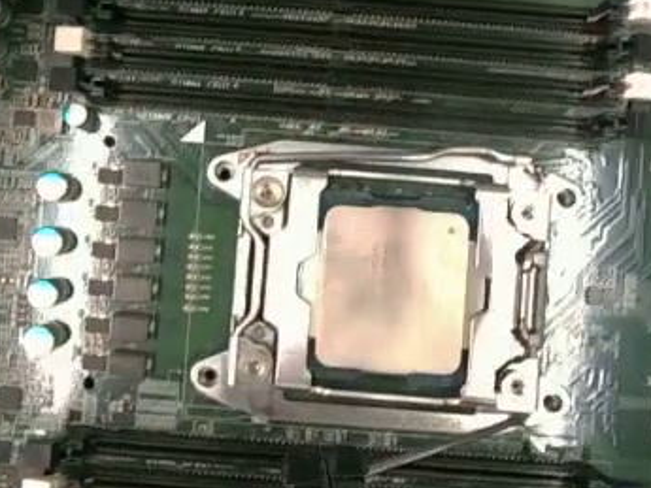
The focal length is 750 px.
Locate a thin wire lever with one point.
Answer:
[440, 447]

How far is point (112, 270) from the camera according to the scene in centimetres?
20.0

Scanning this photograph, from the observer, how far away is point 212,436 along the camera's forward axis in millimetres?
204

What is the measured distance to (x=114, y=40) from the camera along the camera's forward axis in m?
0.196

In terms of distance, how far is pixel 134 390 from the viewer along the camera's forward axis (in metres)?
0.202

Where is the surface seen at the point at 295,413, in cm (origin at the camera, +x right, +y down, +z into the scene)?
(-0.8, 4.5, 20.5)

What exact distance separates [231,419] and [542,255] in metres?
0.094

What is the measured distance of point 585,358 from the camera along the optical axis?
211mm

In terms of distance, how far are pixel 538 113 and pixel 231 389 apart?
112 mm

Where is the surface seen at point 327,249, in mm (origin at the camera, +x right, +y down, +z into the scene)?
(0, 1, 199)

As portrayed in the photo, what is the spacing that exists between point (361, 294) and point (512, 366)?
45 millimetres

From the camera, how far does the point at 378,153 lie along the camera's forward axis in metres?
0.204

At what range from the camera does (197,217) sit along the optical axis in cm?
20.2

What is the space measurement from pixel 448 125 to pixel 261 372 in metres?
0.084

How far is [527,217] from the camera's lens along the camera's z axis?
0.671ft
